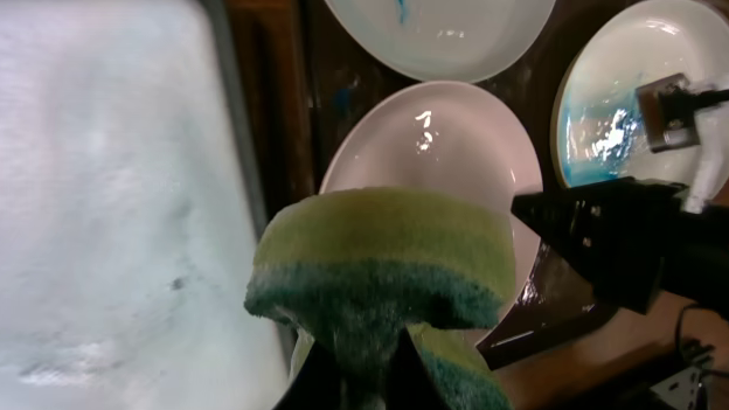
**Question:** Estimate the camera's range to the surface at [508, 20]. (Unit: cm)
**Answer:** Looks like 27.3 centimeters.

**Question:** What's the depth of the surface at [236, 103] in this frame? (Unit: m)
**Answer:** 0.208 meters from the camera.

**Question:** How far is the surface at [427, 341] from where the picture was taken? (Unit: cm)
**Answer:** It's 9.2 centimeters away.

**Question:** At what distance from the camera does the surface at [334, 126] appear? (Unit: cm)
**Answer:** Close to 23.4 centimeters.

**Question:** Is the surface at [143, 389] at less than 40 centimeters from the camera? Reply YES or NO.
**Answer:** YES

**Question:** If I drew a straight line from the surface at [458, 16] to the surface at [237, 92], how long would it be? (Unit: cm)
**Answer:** Straight line: 15.6 centimeters.

